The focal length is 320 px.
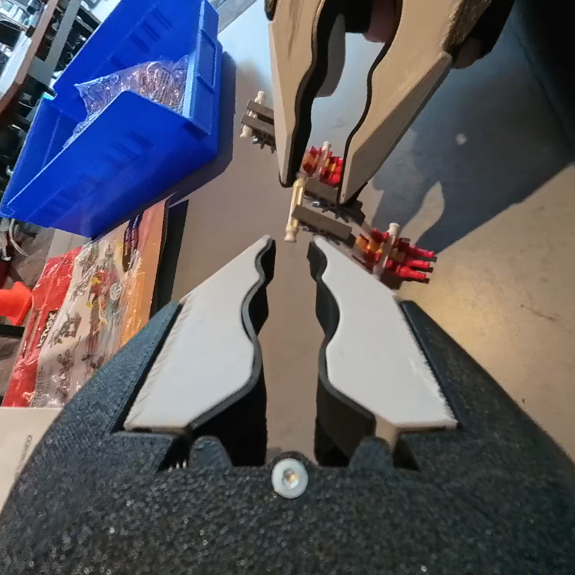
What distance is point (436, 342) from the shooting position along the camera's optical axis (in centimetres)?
8.1

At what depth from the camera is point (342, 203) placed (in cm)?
14.3

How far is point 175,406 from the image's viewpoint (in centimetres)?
6.8

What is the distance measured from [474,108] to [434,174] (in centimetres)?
4.6

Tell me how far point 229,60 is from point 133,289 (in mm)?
304

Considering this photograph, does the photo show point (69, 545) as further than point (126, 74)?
No

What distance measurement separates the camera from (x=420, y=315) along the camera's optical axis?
89 mm

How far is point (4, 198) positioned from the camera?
398 millimetres

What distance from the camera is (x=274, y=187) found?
269 mm

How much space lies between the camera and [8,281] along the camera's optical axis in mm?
3496

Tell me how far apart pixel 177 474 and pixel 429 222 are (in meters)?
0.18

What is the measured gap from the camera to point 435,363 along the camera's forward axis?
7.5cm

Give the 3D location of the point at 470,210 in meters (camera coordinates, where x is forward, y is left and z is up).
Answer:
(0.170, -0.101, 0.043)

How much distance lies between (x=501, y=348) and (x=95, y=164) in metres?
0.38

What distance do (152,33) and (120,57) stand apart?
0.06 meters

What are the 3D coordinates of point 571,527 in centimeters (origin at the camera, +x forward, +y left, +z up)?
(5.0, -4.4, -3.7)

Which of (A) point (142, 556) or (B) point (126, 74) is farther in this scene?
(B) point (126, 74)

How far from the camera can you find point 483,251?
16.1 centimetres

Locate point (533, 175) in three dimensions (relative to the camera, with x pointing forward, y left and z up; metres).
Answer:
(0.157, -0.126, 0.058)
